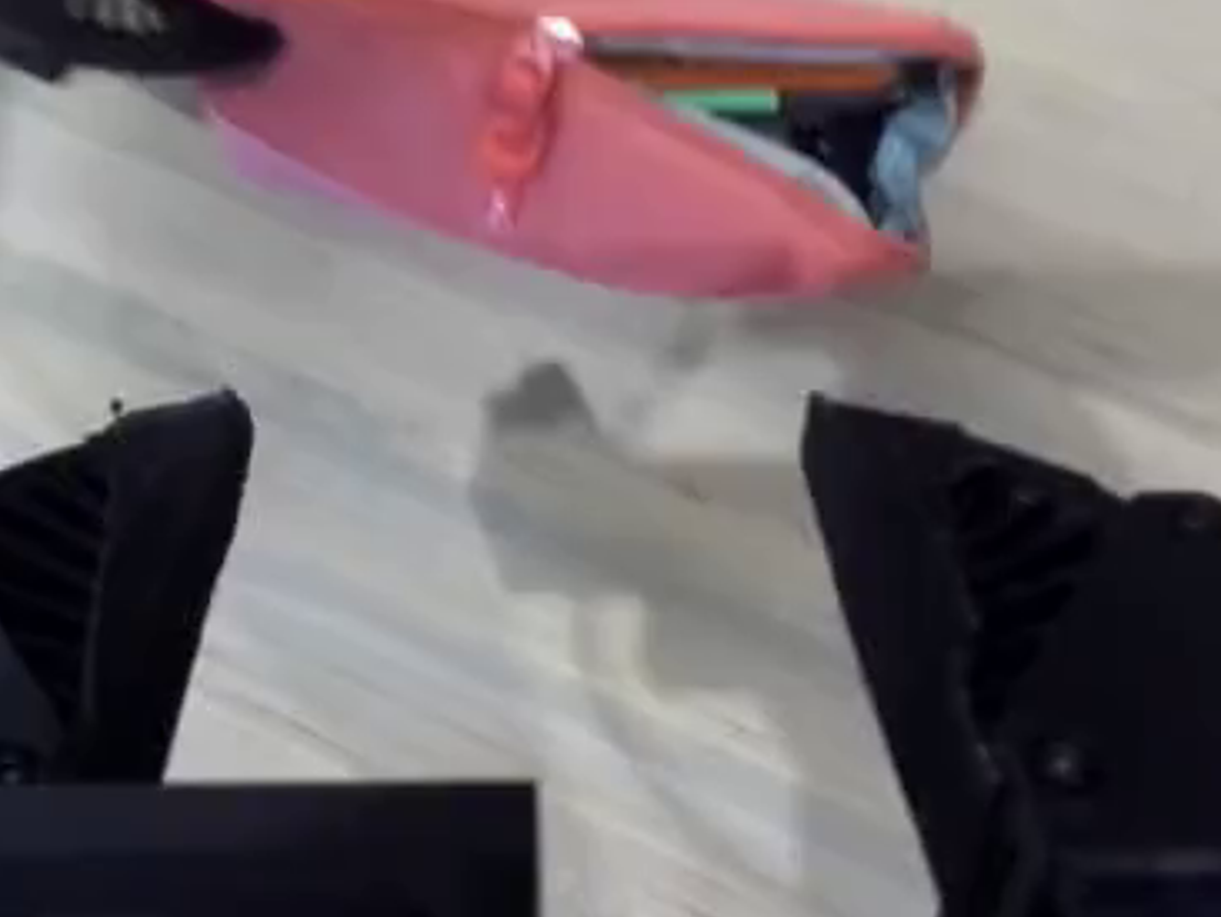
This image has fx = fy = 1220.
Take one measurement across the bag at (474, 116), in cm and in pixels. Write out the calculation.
Actual size: about 21.7 cm
Opposite edges: (209, 94), (941, 155)
Size in the image = sqrt((941 - 209)^2 + (155 - 94)^2) = 735 px
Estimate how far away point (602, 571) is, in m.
0.391
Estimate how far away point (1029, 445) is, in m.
0.362
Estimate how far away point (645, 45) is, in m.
0.300
